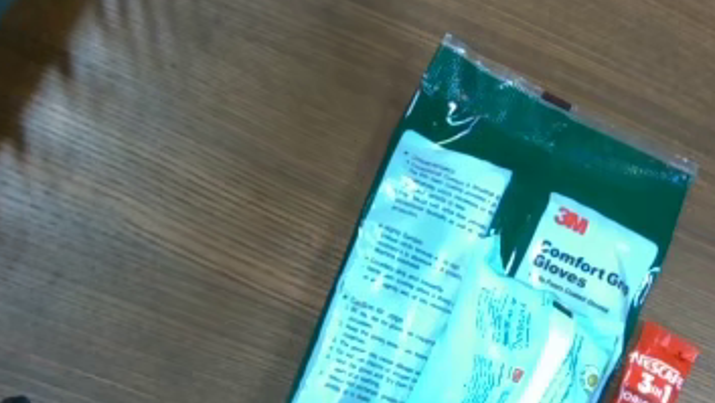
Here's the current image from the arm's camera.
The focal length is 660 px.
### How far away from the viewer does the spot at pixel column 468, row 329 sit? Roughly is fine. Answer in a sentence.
The camera is separated from the spot at pixel column 468, row 329 by 0.25m.

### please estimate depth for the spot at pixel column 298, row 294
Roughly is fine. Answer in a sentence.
From the look of it, the spot at pixel column 298, row 294 is 0.29m from the camera.

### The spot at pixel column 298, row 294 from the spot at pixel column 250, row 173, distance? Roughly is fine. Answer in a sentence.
The real-world distance between the spot at pixel column 298, row 294 and the spot at pixel column 250, row 173 is approximately 0.06m.

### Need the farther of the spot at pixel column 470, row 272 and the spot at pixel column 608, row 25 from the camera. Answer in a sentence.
Of the spot at pixel column 470, row 272 and the spot at pixel column 608, row 25, the one sitting further away is the spot at pixel column 608, row 25.

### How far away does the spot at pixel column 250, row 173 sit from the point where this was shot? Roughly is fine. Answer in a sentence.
The spot at pixel column 250, row 173 has a depth from the camera of 0.29m.

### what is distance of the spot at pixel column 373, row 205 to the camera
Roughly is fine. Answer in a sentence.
The spot at pixel column 373, row 205 lies at roughly 0.28m from the camera.

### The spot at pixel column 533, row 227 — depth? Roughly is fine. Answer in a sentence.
From the viewpoint of this photo, the spot at pixel column 533, row 227 is 0.29m away.

